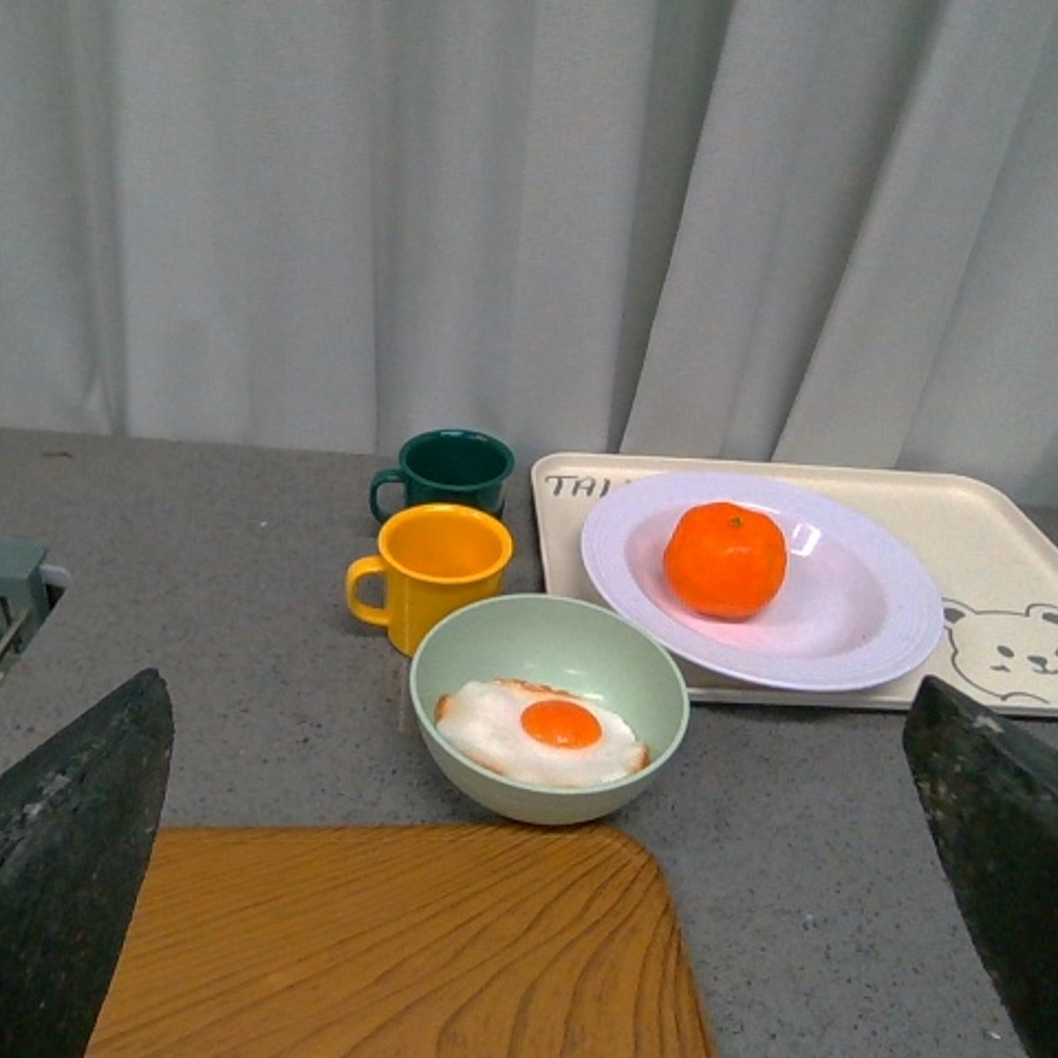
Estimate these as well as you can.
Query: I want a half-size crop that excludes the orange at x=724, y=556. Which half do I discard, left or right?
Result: right
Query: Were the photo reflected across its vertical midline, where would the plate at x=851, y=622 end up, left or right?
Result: left
